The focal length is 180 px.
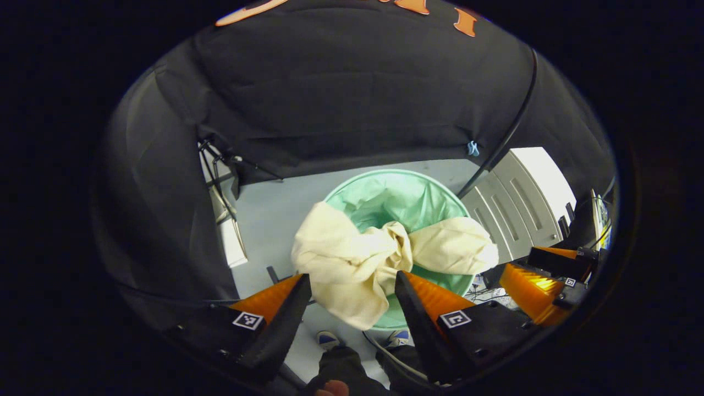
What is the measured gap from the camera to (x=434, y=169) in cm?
96.8

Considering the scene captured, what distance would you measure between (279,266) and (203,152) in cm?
67.3

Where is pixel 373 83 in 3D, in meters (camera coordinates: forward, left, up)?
(0.491, -0.081, 0.468)

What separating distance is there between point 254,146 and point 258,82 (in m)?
0.352

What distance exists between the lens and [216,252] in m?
0.579

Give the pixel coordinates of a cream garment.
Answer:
[379,258]

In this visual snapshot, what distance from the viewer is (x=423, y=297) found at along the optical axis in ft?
0.339

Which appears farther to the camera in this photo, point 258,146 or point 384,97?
point 258,146

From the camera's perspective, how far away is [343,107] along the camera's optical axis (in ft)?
1.892

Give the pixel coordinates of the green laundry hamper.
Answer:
[396, 190]

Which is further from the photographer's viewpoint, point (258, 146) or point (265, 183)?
point (265, 183)

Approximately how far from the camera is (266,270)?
0.660 m

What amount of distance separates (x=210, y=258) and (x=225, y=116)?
650mm

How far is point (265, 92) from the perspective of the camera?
437 millimetres

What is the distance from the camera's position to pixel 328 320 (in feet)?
1.818

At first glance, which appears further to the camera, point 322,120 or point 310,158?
point 310,158

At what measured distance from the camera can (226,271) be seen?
0.597 meters

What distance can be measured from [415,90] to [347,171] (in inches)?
24.09

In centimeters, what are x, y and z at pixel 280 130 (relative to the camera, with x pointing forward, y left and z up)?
(63.1, 29.1, 32.9)
